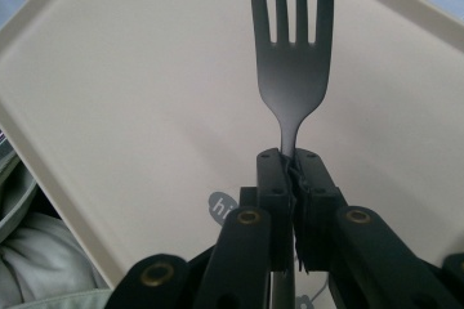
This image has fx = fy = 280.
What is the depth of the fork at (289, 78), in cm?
9.6
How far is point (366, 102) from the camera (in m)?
0.18
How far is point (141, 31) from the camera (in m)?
0.23
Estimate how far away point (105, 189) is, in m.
0.21
